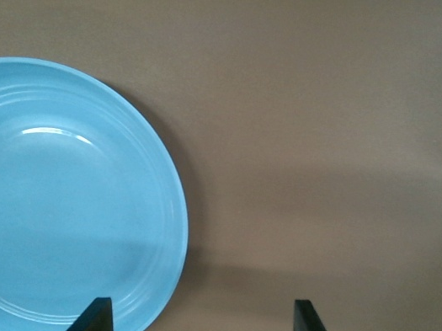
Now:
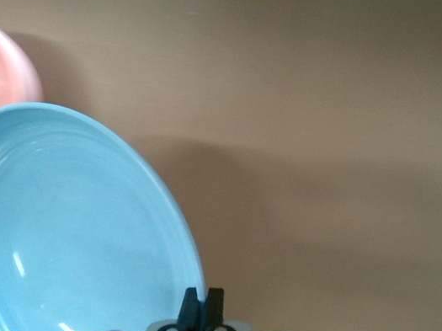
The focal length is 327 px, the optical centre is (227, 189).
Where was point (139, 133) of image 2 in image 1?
out of view
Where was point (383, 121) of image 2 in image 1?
[187, 21]
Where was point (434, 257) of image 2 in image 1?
[277, 205]
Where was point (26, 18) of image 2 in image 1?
out of view
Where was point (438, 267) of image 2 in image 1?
[284, 218]
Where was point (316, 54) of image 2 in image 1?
out of view
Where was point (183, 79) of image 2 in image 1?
out of view
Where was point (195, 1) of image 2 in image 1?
out of view
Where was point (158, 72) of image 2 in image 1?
out of view
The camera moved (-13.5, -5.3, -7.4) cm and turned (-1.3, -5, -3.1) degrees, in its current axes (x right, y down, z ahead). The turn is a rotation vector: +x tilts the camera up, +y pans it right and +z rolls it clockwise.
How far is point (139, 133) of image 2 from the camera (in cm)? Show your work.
Match in image 1: out of view, so can't triangulate
Depth by eye ≈ 30.4 cm
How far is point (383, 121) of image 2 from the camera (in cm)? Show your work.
Match in image 1: (187, 21)
Lens distortion: small
Corrected for the turn = (187, 21) rotated by (1.3, 5, 3.1) degrees = (225, 11)
Shift in x = 225 − 383 = -158 px
Pixels from centre = 225 − 227 = -2 px
Depth = (focal length × move right − pixels from centre × move ahead) / shift = (327 × (-13.5) − (-2) × (-7.4)) / (-158) = (-4414.5 − 14.8) / (-158) = -4429.3 / (-158) = 28.0 cm
